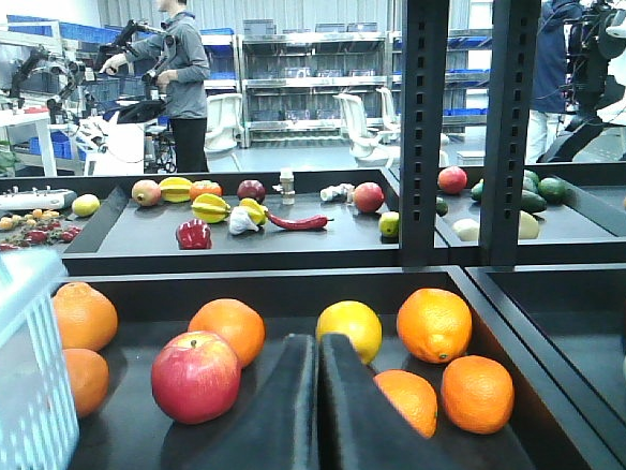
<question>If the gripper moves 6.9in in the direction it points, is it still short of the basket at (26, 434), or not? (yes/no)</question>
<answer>yes</answer>
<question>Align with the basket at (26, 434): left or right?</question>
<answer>left</answer>
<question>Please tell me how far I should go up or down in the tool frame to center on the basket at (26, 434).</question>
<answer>down 7.9in</answer>
